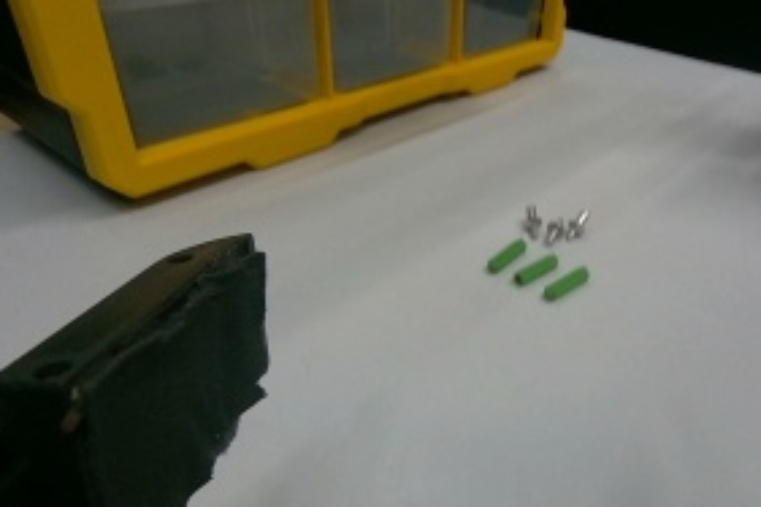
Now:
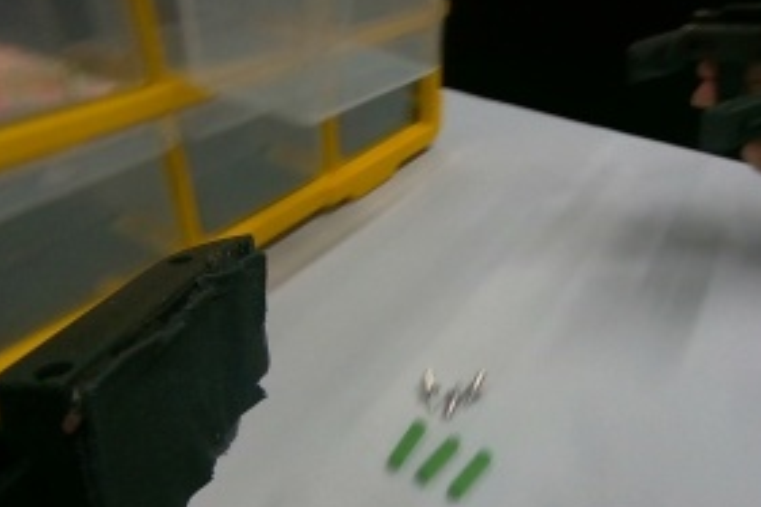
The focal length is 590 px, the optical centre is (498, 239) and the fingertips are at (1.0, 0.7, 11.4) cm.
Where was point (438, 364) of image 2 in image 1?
[544, 206]
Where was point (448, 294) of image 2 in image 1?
[558, 162]
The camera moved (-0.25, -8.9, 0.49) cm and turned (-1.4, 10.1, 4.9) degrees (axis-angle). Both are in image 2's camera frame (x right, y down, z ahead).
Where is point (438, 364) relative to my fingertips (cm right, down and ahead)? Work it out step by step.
Match in image 1: (544, 206)
Lens distortion: small
Corrected for the turn = (544, 206) rotated by (1.4, -10.1, -4.9) degrees = (436, 192)
Parallax in y = 192 - 364 = -172 px
Pixels from centre = 192 - 239 = -47 px
Depth = (focal length * move down - pixels from centre * move ahead) / parallax = (590 * (-8.9) - (-47) * 0.49) / (-172) = (-5251 - (-23.03)) / (-172) = -5227.97 / (-172) = 30.4 cm
Right of the camera = (x - centre x) * depth / focal length = (438 - 498) * 30.4 / 590 = -3.1 cm
Down from the camera = (y - centre y) * depth / focal length = (364 - 239) * 30.4 / 590 = 6.4 cm
Offset = (right, down, depth) - fingertips = (-3.1, 6.4, 30.4) - (1.0, 0.7, 11.4) = (-4.1, 5.7, 19.0) cm
Would closing now pinch that exact spot? no
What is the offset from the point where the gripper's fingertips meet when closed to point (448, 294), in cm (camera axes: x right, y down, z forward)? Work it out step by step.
Match in image 1: (558, 162)
Lens distortion: small
Corrected for the turn = (558, 162) rotated by (1.4, -10.1, -4.9) degrees = (446, 147)
Parallax in y = 147 - 294 = -147 px
Pixels from centre = 147 - 239 = -92 px
Depth = (focal length * move down - pixels from centre * move ahead) / parallax = (590 * (-8.9) - (-92) * 0.49) / (-147) = (-5251 - (-45.08)) / (-147) = -5205.92 / (-147) = 35.4 cm
Right of the camera = (x - centre x) * depth / focal length = (448 - 498) * 35.4 / 590 = -3.0 cm
Down from the camera = (y - centre y) * depth / focal length = (294 - 239) * 35.4 / 590 = 3.3 cm
Offset = (right, down, depth) - fingertips = (-3.0, 3.3, 35.4) - (1.0, 0.7, 11.4) = (-4.0, 2.6, 24.0) cm
Would closing now pinch that exact spot? no
